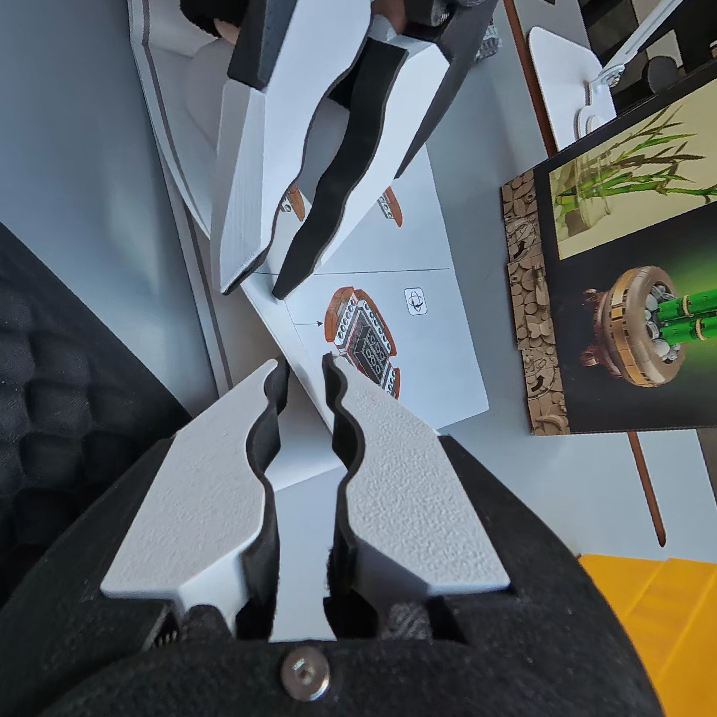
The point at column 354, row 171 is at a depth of 15.6 centimetres.
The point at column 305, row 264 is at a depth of 16.4 centimetres.
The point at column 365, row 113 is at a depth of 15.0 centimetres.
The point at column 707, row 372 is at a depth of 23.2 centimetres.
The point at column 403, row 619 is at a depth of 5.7 centimetres.
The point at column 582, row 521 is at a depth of 32.1 centimetres.
